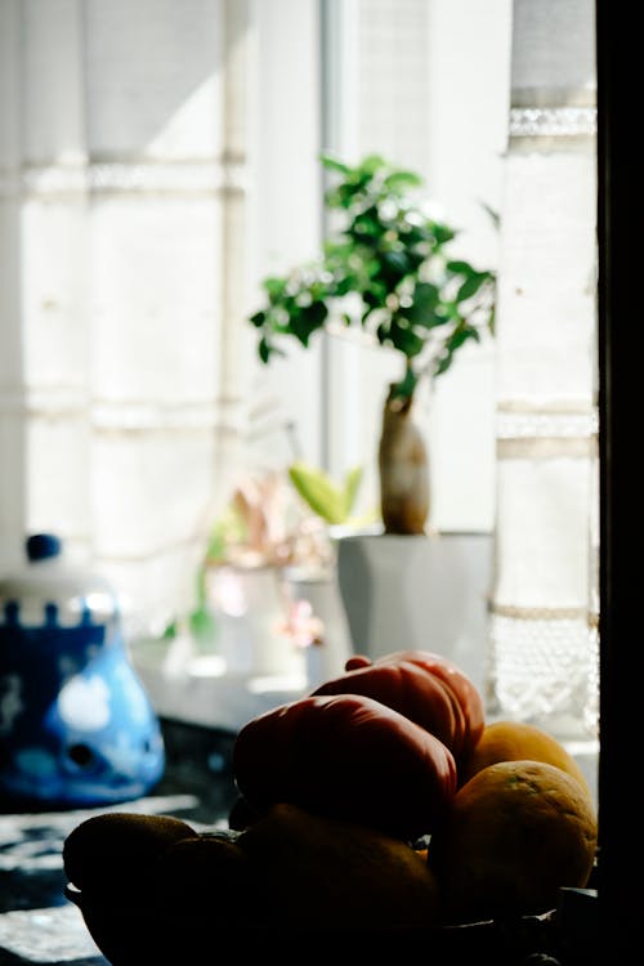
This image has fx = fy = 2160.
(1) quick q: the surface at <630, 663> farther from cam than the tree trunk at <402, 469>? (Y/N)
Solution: N
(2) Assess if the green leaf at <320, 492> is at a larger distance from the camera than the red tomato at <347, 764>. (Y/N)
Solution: Y
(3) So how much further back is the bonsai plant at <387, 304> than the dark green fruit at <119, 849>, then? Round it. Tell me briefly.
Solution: Close to 0.7 m.
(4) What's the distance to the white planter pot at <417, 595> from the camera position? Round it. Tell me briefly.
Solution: Looks like 1.7 m.
